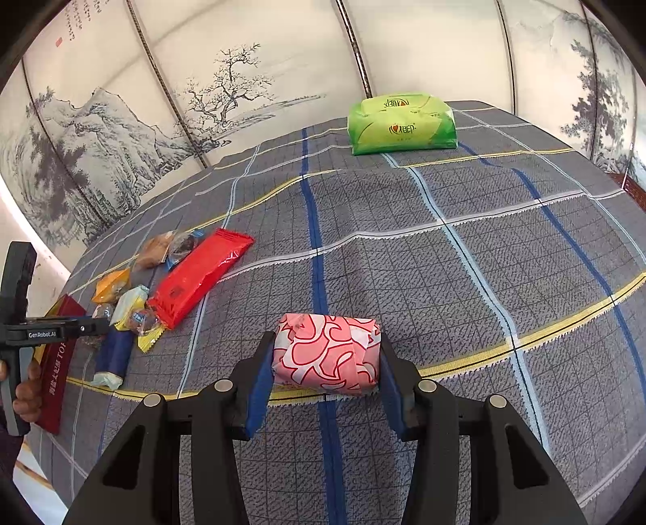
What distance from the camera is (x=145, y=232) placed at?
1.231 ft

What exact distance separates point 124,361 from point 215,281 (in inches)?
4.92

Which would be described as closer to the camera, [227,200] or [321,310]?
[321,310]

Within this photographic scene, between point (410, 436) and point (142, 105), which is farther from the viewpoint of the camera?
point (142, 105)

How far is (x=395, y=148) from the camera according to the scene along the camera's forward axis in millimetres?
267

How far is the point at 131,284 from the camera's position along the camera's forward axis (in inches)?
10.39

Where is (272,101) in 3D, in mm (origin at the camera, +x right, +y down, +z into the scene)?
(-130, -435, 508)

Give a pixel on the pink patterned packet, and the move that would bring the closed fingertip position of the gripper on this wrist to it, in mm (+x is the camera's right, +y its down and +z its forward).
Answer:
(327, 353), offset (0, -3, -27)

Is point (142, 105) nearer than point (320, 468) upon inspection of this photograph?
No

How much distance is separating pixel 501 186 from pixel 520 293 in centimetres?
12.3

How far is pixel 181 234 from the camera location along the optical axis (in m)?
0.248

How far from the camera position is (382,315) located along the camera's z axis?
138 mm

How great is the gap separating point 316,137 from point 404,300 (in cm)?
36.3

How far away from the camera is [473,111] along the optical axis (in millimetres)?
342

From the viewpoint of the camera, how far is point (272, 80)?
46.5 centimetres

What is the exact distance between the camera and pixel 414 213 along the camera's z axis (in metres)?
0.190

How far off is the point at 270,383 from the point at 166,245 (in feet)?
0.764

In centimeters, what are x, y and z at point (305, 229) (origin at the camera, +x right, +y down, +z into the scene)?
(-1.6, -3.9, 21.5)
